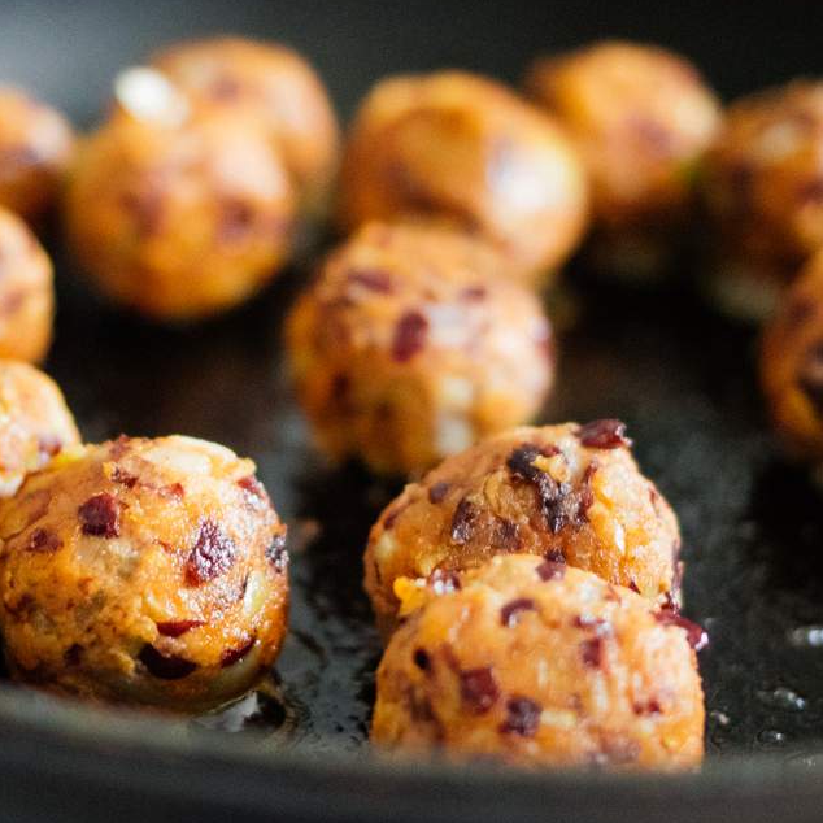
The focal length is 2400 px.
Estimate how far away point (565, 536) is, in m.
0.325
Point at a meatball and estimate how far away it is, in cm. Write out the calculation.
Position in the image: (540, 673)
Endpoints: (384, 656), (701, 689)
Size in the image = √((701 - 384)² + (689 - 656)²) = 319 px
Real size ≈ 3.9 cm
Depth = focal length × real size / size in the image = 2400 × 3.9 / 319 = 29.3 cm
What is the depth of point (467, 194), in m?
0.424
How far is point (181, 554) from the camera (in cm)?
32.2
